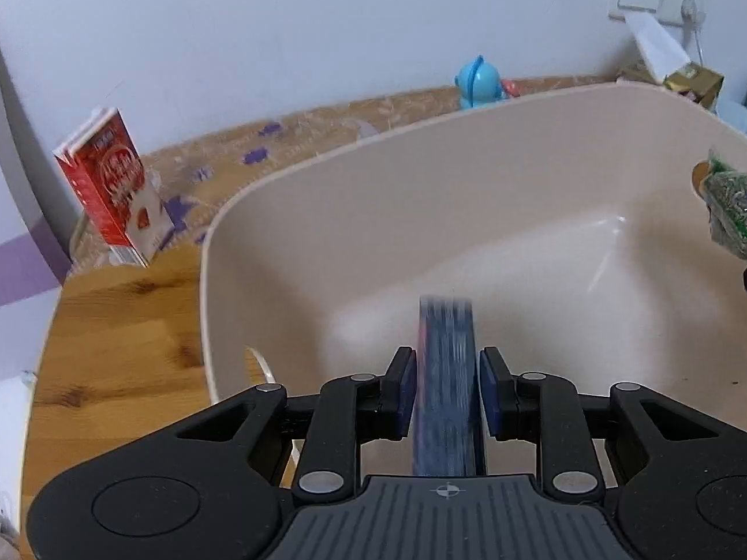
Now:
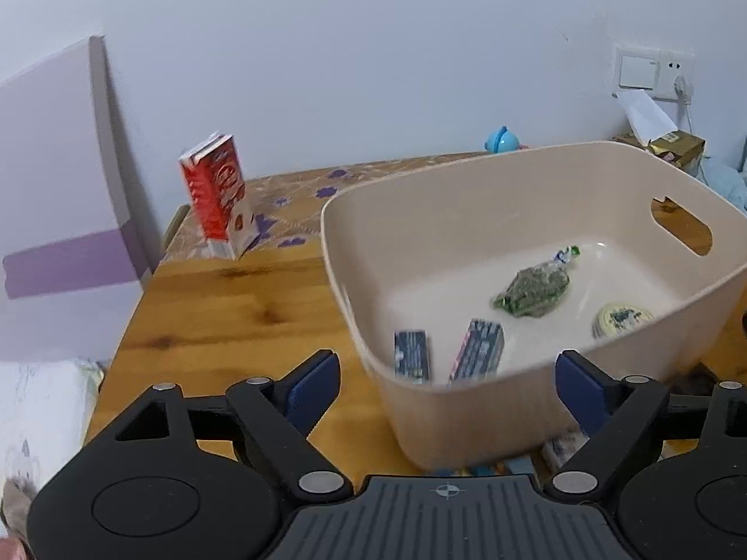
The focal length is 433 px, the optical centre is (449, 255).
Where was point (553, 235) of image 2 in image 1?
[556, 212]
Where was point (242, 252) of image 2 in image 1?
[152, 255]
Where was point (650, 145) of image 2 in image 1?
[667, 82]
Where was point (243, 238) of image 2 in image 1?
[152, 237]
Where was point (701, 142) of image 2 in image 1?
[720, 79]
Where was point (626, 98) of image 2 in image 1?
[633, 23]
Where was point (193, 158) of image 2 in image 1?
[69, 150]
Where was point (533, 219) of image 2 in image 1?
[532, 194]
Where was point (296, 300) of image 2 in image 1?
hidden
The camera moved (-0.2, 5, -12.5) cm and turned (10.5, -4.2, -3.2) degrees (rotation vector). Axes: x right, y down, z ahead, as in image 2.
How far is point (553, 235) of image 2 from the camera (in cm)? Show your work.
In image 1: (556, 212)
Lens distortion: small
Corrected for the turn = (556, 212) rotated by (-10.5, 4.2, 3.2) degrees = (590, 299)
Disparity in y = 299 - 235 = 64 px
Pixels from centre = 299 - 255 = 44 px
Depth = (focal length * move down - pixels from centre * move ahead) / disparity = (433 * 5 - 44 * (-12.5)) / 64 = (2165 - (-550)) / 64 = 2715 / 64 = 42.4 cm
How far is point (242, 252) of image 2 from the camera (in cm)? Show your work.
In image 1: (152, 255)
Lens distortion: too large to triangulate
Depth ~ 46.3 cm
